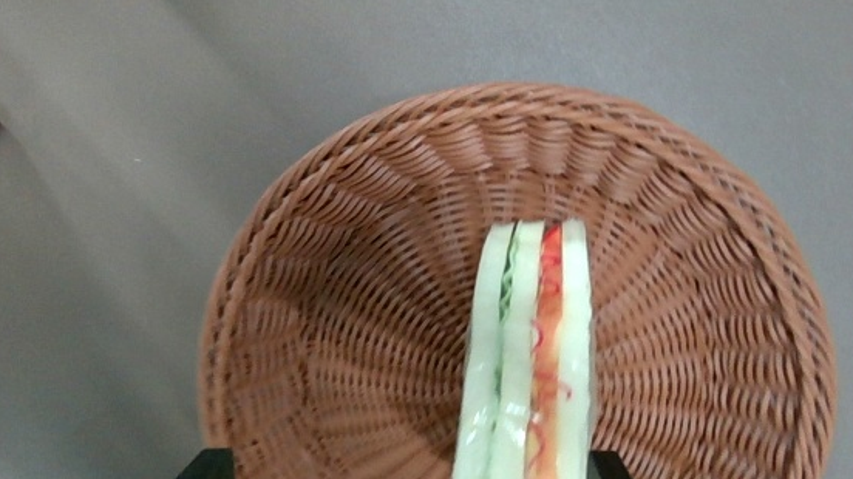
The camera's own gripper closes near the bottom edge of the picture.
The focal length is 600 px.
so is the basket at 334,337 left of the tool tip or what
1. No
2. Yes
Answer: 2. Yes
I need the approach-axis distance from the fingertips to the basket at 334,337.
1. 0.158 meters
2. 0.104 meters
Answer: 1. 0.158 meters
